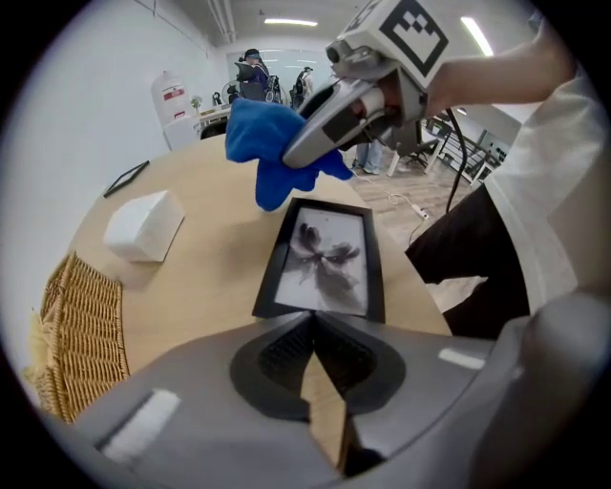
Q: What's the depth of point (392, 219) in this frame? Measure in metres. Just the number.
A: 1.245
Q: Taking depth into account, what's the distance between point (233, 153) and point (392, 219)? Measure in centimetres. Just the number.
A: 145.7
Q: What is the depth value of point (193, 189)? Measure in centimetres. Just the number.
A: 23.0
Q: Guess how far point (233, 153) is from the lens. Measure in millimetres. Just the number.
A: 101
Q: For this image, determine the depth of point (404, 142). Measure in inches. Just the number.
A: 4.6
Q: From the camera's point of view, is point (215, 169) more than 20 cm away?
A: yep
